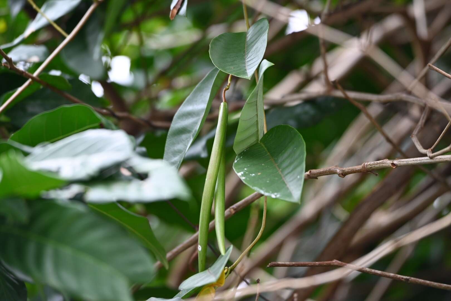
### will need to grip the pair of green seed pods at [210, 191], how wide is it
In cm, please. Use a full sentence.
The pair of green seed pods at [210, 191] has a width of 1.4 cm.

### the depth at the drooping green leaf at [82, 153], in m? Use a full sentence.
From the lens, the drooping green leaf at [82, 153] is about 0.352 m away.

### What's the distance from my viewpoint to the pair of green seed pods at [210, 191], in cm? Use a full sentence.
Seen from the camera, the pair of green seed pods at [210, 191] lies at a depth of 41.7 cm.

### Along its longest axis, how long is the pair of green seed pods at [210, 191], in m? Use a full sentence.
Physically, the pair of green seed pods at [210, 191] is about 0.120 m in length.

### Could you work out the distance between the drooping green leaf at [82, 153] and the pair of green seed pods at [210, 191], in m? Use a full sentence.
The drooping green leaf at [82, 153] and the pair of green seed pods at [210, 191] are 0.101 m apart.

